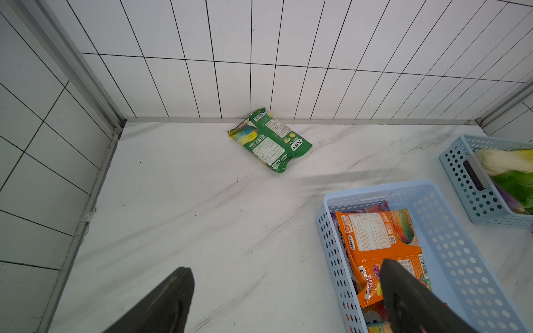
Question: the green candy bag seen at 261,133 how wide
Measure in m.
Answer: 0.158m

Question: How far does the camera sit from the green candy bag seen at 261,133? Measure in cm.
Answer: 46.8cm

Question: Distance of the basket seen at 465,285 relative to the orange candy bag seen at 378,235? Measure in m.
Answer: 0.191m

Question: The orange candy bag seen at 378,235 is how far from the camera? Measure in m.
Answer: 0.322m

